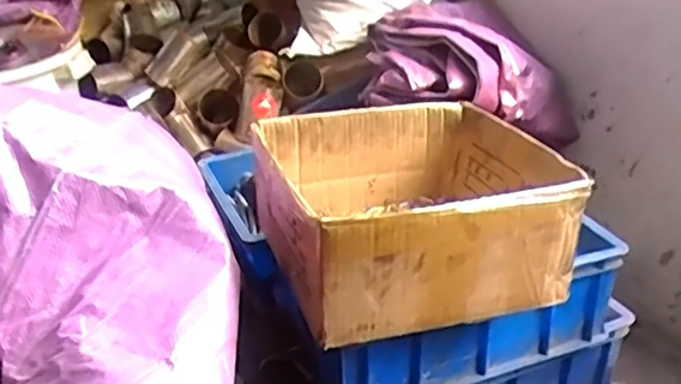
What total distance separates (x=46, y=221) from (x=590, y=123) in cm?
105.6

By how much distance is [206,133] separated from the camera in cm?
154.4

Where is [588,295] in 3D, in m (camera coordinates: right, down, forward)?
(0.312, 0.131, 0.842)

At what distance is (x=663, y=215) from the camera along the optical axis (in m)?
1.233

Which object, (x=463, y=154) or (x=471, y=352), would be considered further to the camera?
(x=463, y=154)

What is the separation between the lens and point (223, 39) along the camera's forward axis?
1.565 metres

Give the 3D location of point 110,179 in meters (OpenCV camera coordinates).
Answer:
(-0.231, -0.013, 0.671)

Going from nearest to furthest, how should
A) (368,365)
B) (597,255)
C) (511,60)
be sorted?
(368,365)
(597,255)
(511,60)

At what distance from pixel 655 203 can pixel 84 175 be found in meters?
1.023

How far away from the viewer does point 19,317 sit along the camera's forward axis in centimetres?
62.9

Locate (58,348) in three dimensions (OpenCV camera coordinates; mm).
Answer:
(-245, 136, 579)

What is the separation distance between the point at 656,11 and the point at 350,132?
2.070 ft

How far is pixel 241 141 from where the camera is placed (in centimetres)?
141.2

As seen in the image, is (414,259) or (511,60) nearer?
(414,259)

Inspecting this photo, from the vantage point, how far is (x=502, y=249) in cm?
65.8

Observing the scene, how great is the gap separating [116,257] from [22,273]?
0.087m

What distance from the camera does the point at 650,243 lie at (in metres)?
1.269

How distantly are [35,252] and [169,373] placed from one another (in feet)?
0.688

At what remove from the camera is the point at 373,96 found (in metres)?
1.274

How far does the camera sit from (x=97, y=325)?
23.15 inches

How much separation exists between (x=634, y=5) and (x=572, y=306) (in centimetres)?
61.7

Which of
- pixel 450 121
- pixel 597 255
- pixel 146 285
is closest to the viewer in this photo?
pixel 146 285

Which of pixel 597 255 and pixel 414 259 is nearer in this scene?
pixel 414 259
